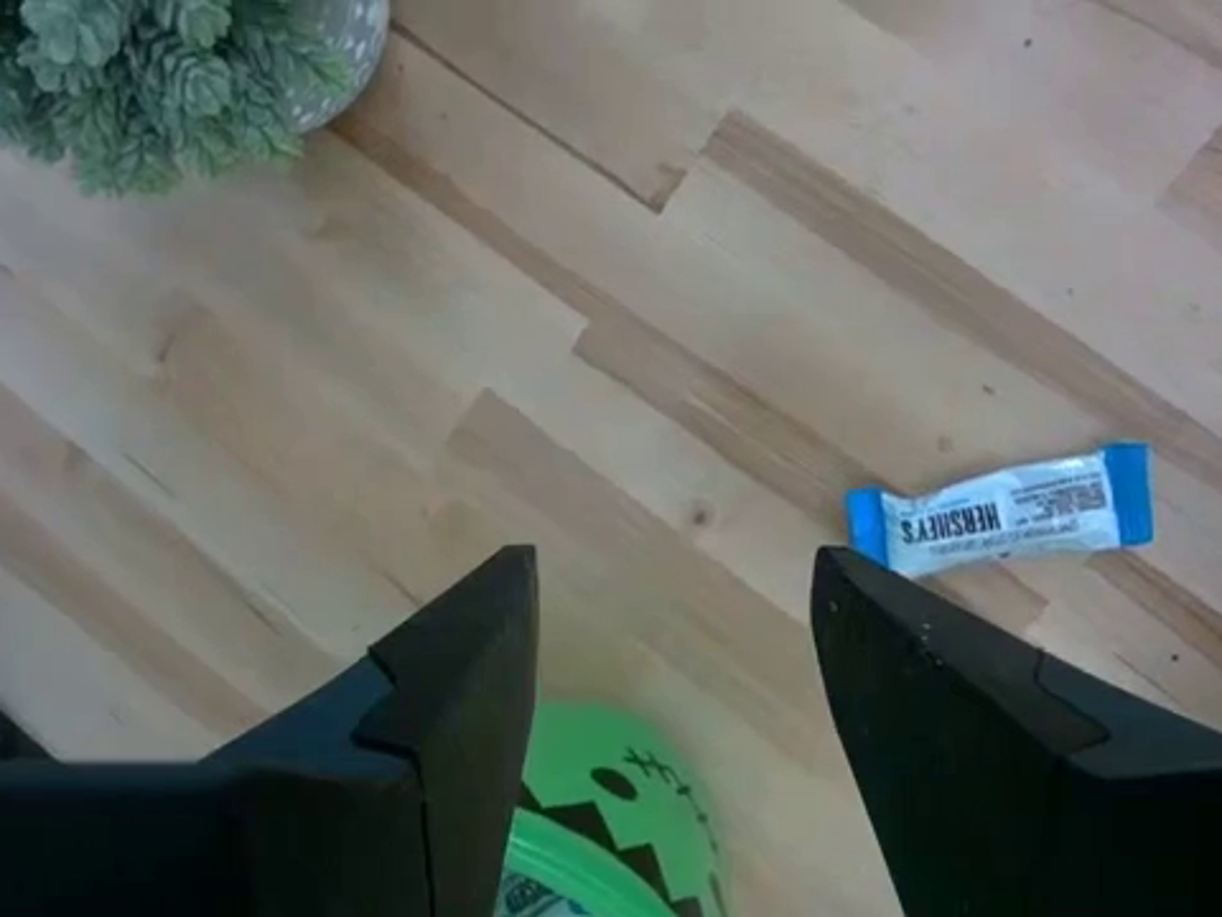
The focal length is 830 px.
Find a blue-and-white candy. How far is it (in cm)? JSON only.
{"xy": [1001, 513], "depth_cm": 26.5}
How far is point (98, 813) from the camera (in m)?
0.04
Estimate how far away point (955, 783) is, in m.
0.07
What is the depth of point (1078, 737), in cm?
6.0
